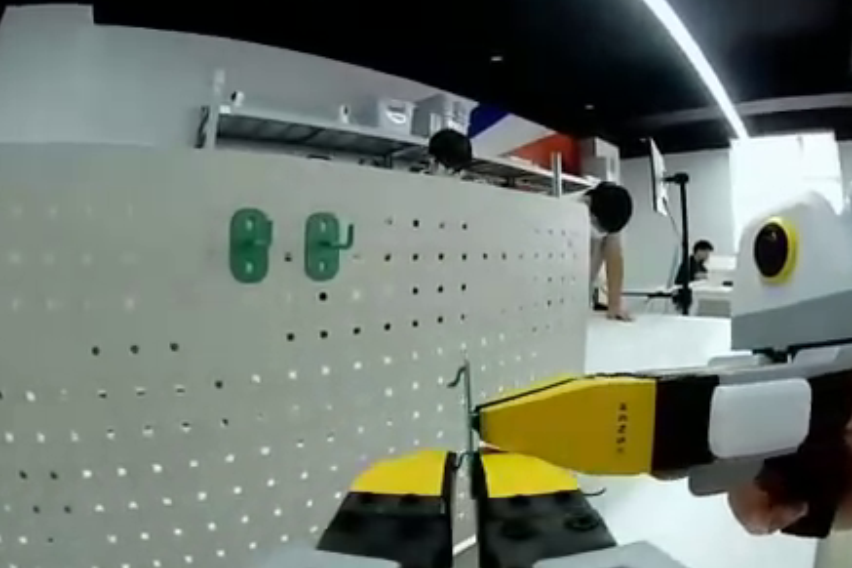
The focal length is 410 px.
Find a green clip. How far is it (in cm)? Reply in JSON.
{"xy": [324, 246], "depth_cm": 26.5}
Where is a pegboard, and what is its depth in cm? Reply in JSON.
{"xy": [121, 418], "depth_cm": 16.8}
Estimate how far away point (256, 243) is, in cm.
23.3
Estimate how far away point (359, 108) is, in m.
2.987
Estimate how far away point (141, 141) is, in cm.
190.4
